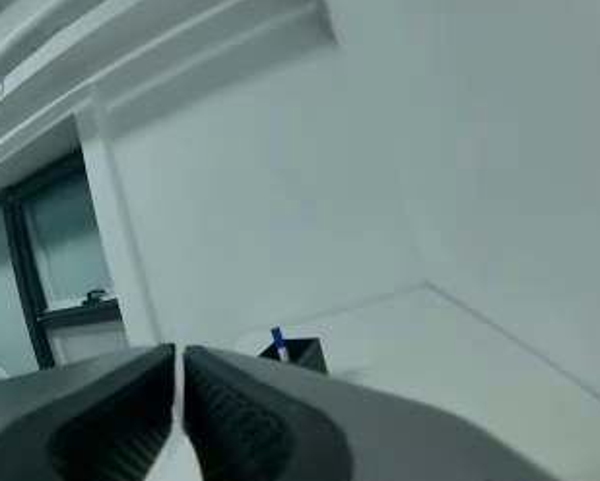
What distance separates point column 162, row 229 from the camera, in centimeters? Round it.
About 96 cm.
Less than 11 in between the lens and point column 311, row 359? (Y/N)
N.
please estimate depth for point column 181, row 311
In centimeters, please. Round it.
About 98 cm.
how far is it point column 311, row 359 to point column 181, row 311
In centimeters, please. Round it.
About 63 cm.
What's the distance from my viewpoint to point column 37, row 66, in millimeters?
About 739 mm.
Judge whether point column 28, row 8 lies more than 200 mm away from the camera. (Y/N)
Y.
